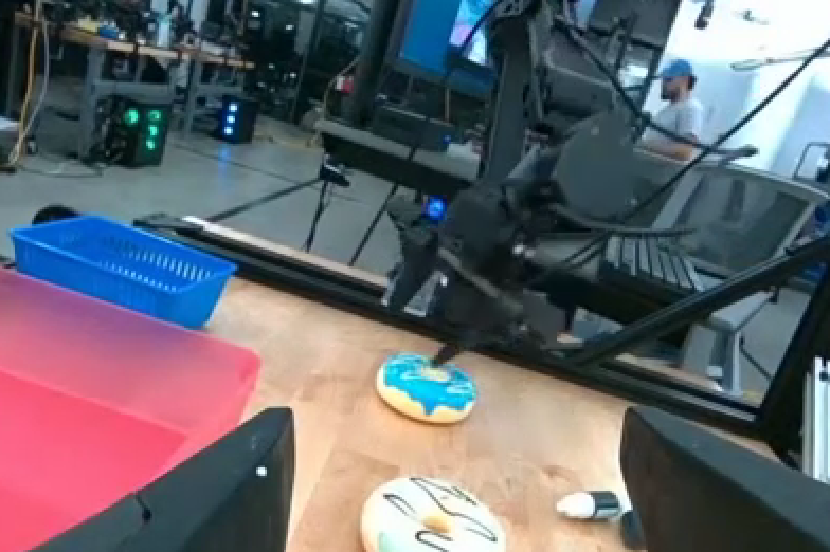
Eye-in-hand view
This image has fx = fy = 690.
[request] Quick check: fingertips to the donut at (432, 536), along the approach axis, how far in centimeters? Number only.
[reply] 20.9
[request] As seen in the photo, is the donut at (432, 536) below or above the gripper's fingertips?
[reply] below
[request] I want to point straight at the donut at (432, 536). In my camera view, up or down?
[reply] down
